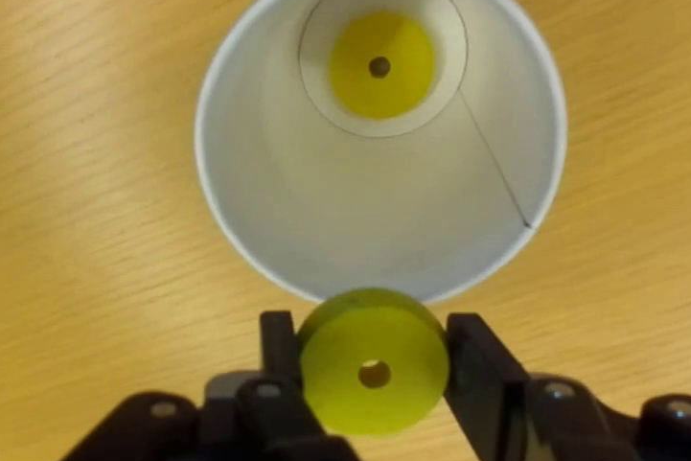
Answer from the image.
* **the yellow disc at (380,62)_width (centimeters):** 3.8
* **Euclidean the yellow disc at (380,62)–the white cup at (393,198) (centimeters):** 5.6
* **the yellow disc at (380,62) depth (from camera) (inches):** 10.2
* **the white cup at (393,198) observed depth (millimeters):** 239
